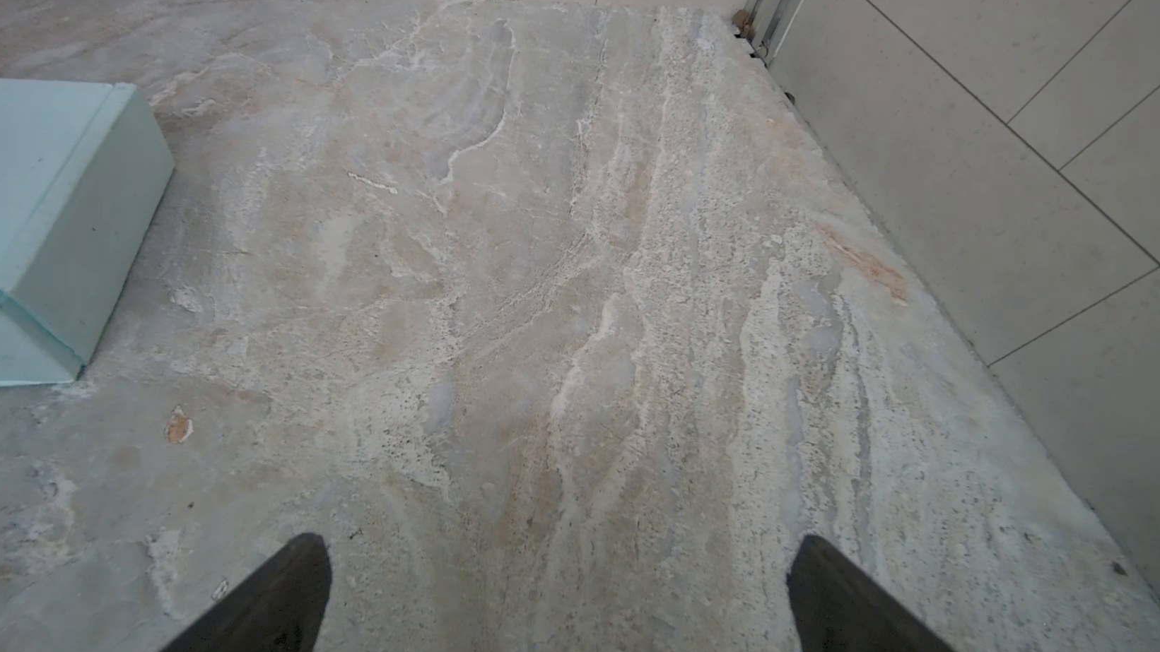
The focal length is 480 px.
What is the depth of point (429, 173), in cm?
25.3
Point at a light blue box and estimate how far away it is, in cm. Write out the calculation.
Position in the image: (33, 168)
Edge pixels: (33, 80), (33, 382)
Apparent size = 382 - 80 = 302 px
Actual size ~ 11.3 cm
Distance from the camera = focal length * actual size / apparent size = 480 * 11.3 / 302 = 18.0 cm
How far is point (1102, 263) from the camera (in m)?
0.24
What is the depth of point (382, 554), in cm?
15.2
